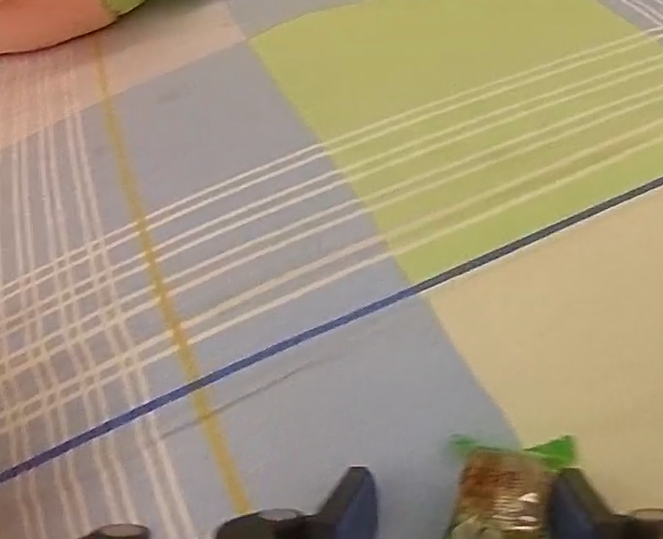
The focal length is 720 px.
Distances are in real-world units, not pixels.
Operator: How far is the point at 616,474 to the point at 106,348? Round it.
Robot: Approximately 16 centimeters.
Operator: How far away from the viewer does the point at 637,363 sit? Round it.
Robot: Approximately 18 centimeters.
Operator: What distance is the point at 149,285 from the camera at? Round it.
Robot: Approximately 24 centimeters.
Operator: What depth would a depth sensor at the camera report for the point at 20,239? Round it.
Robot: Approximately 27 centimeters.
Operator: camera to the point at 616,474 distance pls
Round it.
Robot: Approximately 16 centimeters.
